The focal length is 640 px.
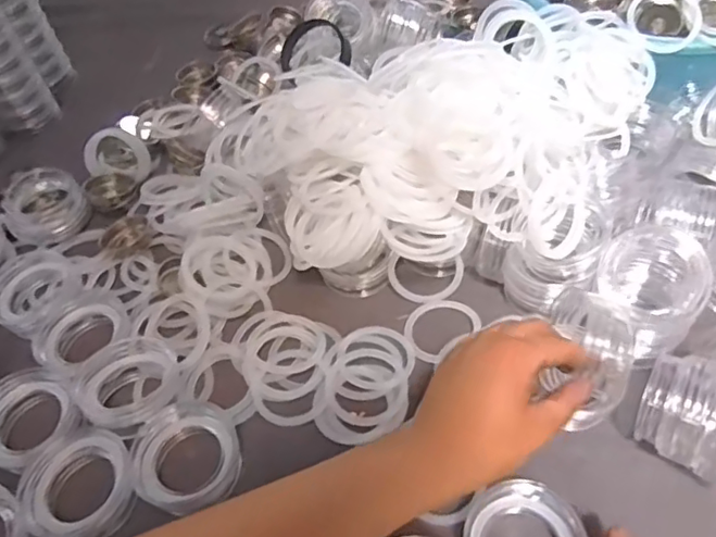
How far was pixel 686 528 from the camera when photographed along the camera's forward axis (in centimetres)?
39.6

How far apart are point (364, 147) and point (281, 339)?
162mm

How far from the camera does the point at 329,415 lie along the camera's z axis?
0.450 metres

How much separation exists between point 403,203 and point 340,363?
4.98 inches

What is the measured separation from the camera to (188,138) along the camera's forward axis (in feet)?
1.942

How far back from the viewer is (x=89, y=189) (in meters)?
0.603

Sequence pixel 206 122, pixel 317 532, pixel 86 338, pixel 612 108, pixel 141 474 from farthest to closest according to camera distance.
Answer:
pixel 206 122
pixel 86 338
pixel 612 108
pixel 141 474
pixel 317 532

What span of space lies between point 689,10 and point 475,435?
0.404m

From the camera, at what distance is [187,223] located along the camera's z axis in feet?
1.700

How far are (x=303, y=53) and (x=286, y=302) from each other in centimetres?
27.4

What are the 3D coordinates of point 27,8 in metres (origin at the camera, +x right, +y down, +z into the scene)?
(-0.361, -0.285, 0.690)

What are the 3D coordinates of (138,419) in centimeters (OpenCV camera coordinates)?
(-14.7, 10.0, 43.7)

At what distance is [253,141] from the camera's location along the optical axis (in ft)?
1.785

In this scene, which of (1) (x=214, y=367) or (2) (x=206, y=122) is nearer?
(1) (x=214, y=367)

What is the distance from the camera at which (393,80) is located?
48.3 centimetres

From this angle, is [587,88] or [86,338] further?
[86,338]

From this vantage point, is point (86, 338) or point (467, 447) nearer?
point (467, 447)

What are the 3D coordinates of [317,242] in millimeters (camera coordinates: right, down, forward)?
(-30, -19, 474)

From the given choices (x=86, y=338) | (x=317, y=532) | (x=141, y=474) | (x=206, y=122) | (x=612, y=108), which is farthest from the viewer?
(x=206, y=122)

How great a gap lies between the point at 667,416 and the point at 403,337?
18.7 cm

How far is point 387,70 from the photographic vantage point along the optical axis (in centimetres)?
49.5

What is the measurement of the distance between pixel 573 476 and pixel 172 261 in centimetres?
34.4

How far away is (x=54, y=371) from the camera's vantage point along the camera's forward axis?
48.3cm
